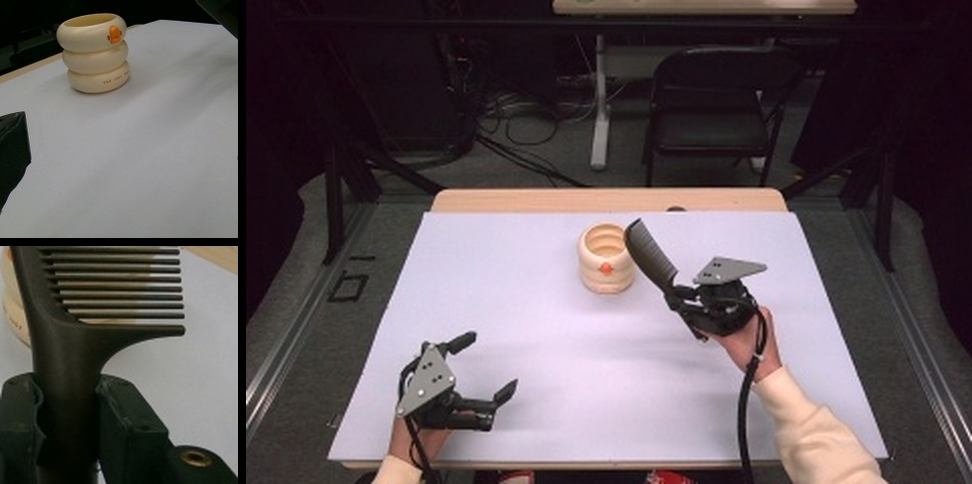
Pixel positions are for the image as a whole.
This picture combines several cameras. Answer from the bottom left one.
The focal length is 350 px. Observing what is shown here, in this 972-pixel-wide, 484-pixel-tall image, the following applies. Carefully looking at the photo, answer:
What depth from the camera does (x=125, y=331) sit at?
0.095 metres

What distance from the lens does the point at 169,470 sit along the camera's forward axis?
0.071 m

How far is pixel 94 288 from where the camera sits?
0.099m

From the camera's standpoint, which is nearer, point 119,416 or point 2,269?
point 119,416

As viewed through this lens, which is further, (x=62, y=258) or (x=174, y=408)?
(x=174, y=408)

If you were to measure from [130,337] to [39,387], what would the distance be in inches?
1.07

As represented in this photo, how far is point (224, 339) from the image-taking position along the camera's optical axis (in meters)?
0.303

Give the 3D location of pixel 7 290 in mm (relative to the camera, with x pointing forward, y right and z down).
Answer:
(239, -78, -53)

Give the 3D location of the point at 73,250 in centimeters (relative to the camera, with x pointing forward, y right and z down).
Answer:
(9.8, -1.3, -3.2)

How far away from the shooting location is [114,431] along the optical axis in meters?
0.081

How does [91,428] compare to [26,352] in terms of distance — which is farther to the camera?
[26,352]

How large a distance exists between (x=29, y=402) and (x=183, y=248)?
369mm

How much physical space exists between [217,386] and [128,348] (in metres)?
0.067

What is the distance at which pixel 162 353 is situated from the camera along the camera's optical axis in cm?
27.9

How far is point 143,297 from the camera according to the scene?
0.101m

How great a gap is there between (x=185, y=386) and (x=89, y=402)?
0.589ft

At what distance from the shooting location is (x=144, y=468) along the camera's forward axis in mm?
75
